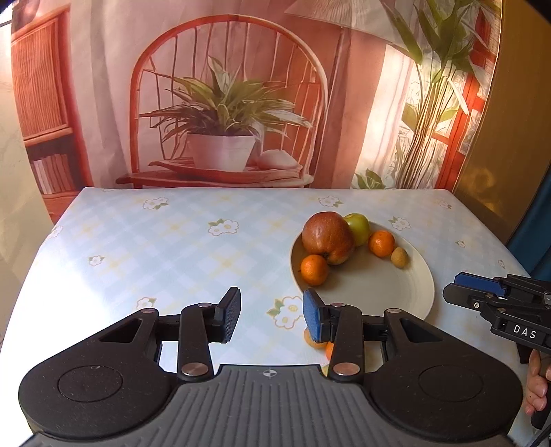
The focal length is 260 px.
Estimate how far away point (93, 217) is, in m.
0.365
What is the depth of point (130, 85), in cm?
38.8
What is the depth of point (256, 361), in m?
0.228
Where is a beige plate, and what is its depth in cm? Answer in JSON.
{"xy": [368, 283], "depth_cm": 31.0}
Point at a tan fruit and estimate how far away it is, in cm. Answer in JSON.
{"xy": [398, 257], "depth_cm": 32.3}
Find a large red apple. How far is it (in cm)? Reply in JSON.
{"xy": [328, 236], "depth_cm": 29.7}
